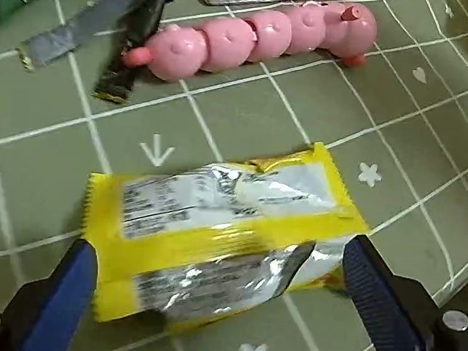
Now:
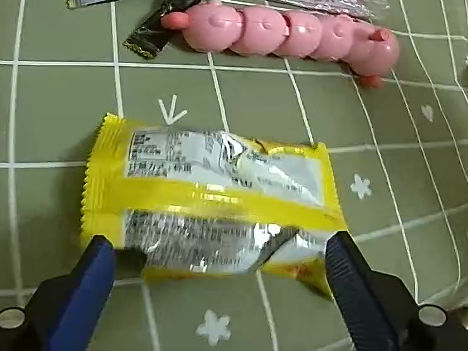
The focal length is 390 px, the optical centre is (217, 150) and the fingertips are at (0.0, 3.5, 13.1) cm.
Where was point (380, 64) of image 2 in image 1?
[359, 42]
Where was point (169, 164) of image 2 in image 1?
[165, 215]
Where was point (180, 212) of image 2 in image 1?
[189, 262]
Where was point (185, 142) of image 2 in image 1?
[176, 187]
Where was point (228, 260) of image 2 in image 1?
[249, 294]
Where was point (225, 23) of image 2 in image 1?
[188, 46]
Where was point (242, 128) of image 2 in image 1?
[233, 150]
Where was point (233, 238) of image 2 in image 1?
[248, 272]
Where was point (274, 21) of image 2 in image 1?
[238, 29]
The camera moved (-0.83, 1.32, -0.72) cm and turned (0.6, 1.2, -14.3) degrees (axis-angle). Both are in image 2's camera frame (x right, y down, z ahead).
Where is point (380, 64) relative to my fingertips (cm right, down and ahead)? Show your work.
In image 1: (359, 42)
Lens distortion: too large to triangulate
Depth by eye ≈ 21.6 cm
Right of the camera ≈ 9.8 cm
Down from the camera ≈ -5.2 cm
Offset = (right, down, depth) - fingertips = (9.8, -5.2, 21.6) - (0.0, 3.5, 13.1) = (9.8, -8.7, 8.5) cm
Would the fingertips close on that exact spot? no
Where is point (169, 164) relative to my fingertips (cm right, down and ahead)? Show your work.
In image 1: (165, 215)
Lens distortion: small
Without the rotation = (165, 215) rotated by (-0.6, -1.2, 14.3) degrees = (142, 203)
Shift in y = 203 - 164 = 39 px
Pixels from centre = 203 - 150 = 53 px
Depth = (focal length * move down - pixels from centre * move ahead) / shift = (390 * 1.32 - 53 * (-0.72)) / 39 = (514.8 - (-38.16)) / 39 = 552.96 / 39 = 14.2 cm
Right of the camera = (x - centre x) * depth / focal length = (169 - 217) * 14.2 / 390 = -1.7 cm
Down from the camera = (y - centre y) * depth / focal length = (164 - 150) * 14.2 / 390 = 0.5 cm
Offset = (right, down, depth) - fingertips = (-1.7, 0.5, 14.2) - (0.0, 3.5, 13.1) = (-1.7, -3.0, 1.1) cm
Would the fingertips close on that exact spot? no
